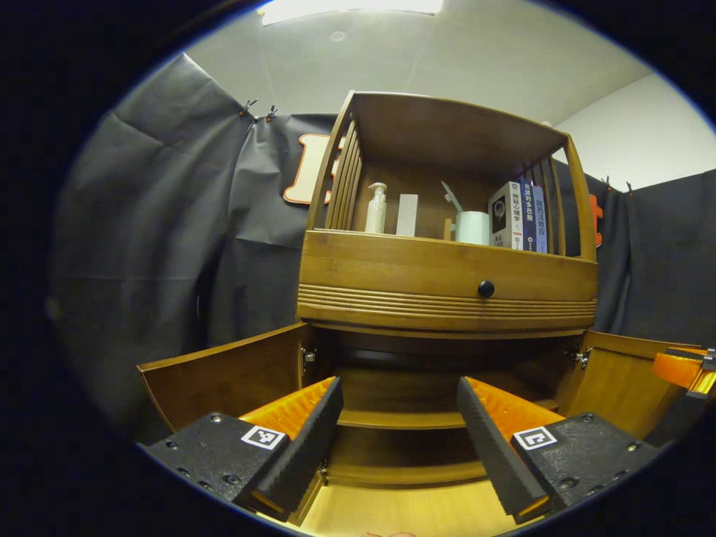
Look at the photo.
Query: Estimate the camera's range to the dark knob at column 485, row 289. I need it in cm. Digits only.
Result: 21
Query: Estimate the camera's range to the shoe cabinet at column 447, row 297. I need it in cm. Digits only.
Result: 22
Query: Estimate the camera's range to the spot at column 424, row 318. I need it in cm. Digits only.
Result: 22
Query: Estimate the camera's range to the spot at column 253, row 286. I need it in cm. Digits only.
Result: 68
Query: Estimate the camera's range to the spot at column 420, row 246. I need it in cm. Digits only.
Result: 22
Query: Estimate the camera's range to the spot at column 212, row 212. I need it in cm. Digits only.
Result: 60
